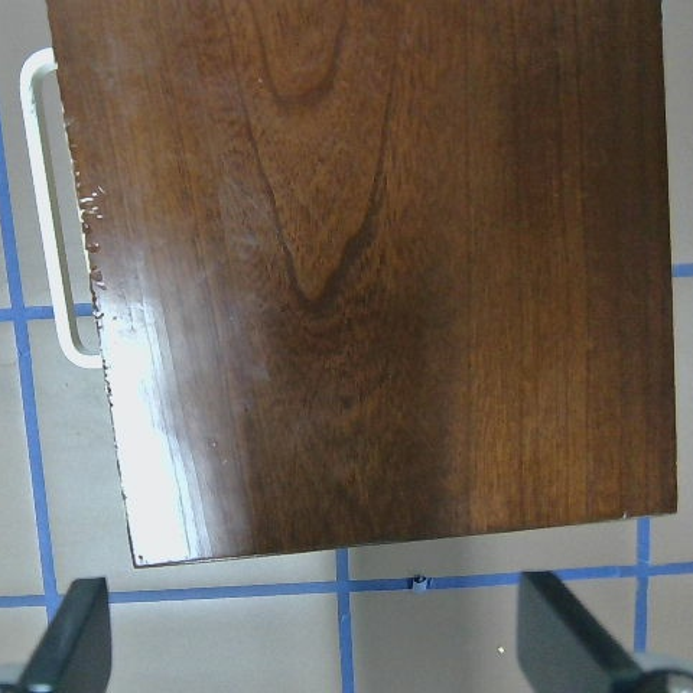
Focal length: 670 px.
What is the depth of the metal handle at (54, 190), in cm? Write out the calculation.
Real span ≈ 16.3 cm
Endpoints: (34, 54), (81, 365)
Apparent span = √((81 - 34)² + (365 - 54)²) = 315 px
Distance = focal length · real span / apparent span = 670 · 16.3 / 315 = 34.7 cm
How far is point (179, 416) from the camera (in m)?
0.31
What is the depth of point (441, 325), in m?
0.30
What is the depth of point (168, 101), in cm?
29.1
